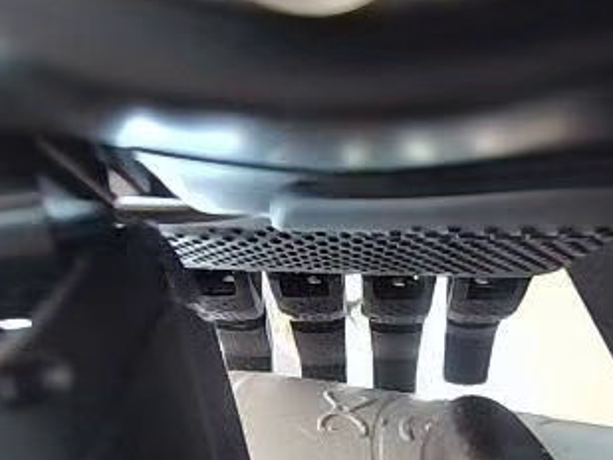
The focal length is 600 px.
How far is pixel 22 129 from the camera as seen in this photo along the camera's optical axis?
54mm

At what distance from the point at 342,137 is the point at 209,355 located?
28 mm

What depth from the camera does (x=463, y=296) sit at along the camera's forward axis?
11.9 centimetres

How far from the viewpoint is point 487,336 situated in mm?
125

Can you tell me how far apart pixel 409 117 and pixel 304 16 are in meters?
0.011

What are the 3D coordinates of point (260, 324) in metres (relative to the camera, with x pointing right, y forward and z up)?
(-0.011, 0.140, -0.022)

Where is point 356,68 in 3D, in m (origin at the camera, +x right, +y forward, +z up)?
(0.004, 0.050, 0.012)

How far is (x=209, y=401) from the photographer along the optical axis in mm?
62

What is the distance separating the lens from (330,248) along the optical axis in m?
0.084

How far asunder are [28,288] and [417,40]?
37 millimetres

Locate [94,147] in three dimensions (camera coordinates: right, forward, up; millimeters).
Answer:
(-18, 56, 7)

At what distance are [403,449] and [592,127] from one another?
73mm

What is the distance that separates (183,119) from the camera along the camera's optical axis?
2.09 inches

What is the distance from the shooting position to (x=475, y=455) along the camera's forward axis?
8.3 centimetres

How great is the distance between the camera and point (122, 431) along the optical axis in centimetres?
5.1

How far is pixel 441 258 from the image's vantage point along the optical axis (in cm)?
8.0
